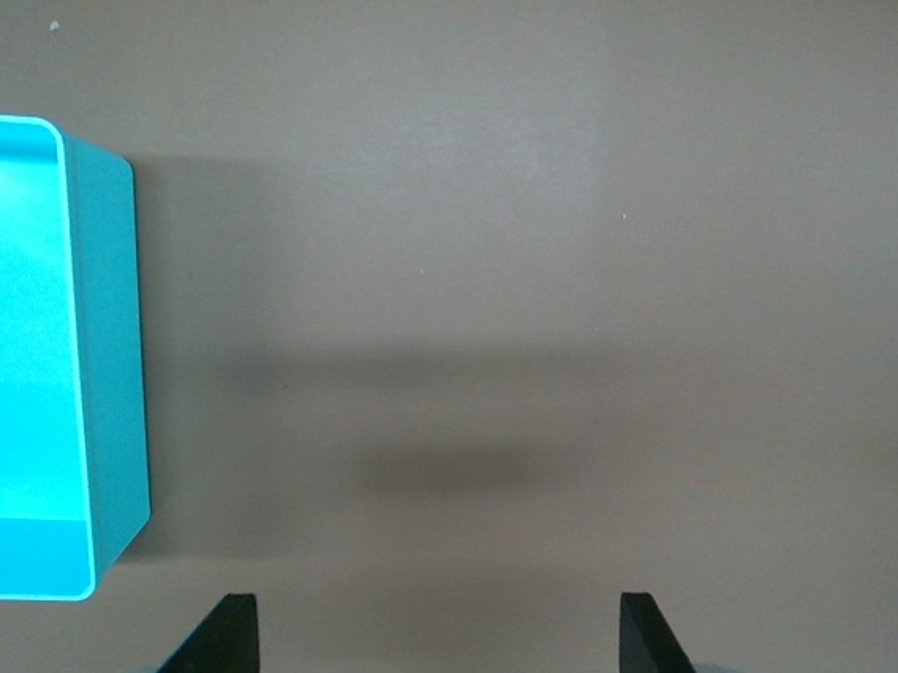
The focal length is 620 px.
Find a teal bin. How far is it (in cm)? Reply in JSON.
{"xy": [57, 447], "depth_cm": 50.5}
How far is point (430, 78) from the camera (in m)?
0.452
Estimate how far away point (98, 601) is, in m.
0.537
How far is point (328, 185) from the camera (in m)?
0.466
